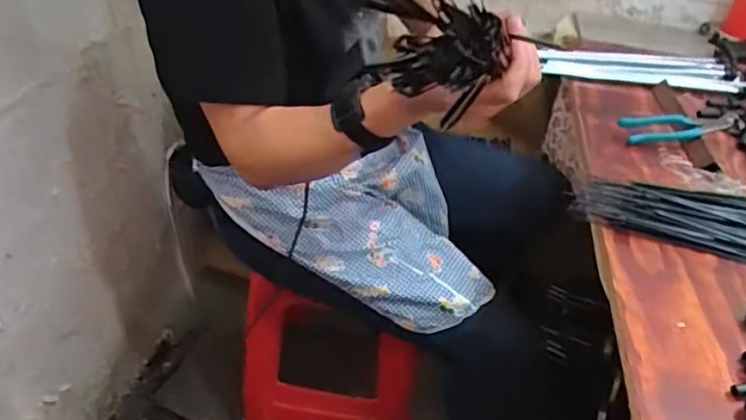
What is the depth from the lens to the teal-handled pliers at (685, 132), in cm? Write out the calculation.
Edge pixels: (618, 126), (737, 118)
Real size across the line of sight ≈ 16.4 cm
Size in the image = √((737 - 618)² + (126 - 118)²) = 119 px
Focal length ≈ 590 px
Depth = focal length · real size / size in the image = 590 · 16.4 / 119 = 81.3 cm
